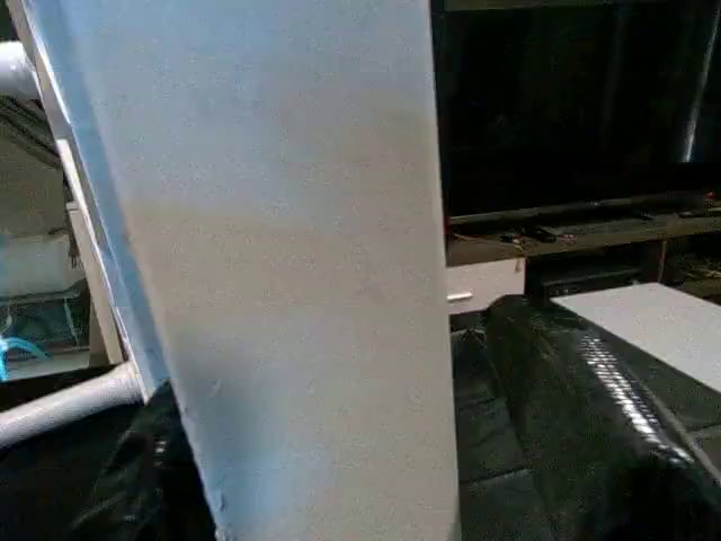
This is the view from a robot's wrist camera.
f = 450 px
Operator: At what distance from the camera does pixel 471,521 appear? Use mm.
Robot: Looks like 311 mm.
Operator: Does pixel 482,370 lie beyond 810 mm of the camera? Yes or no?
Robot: No.
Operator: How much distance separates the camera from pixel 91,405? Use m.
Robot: About 0.491 m from the camera.
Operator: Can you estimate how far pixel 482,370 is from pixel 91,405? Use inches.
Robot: Best guess: 17.4 in.
